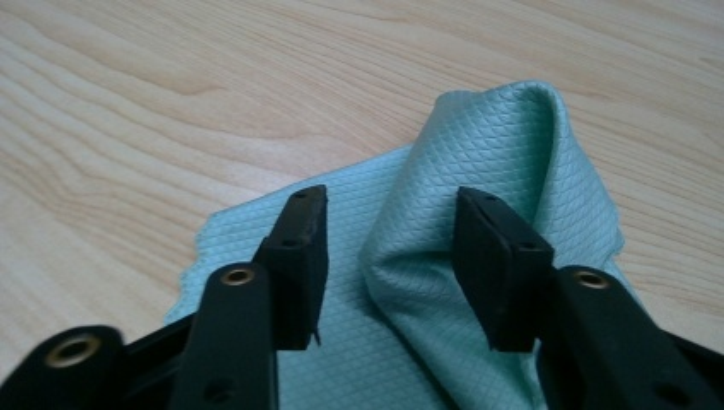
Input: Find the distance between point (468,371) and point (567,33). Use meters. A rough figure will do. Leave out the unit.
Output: 0.20
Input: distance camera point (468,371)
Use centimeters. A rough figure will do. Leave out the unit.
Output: 9
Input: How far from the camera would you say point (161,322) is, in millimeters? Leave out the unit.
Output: 118
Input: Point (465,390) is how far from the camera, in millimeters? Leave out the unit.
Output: 92
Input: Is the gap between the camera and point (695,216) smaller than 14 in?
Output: Yep.
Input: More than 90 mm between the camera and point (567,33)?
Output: Yep.
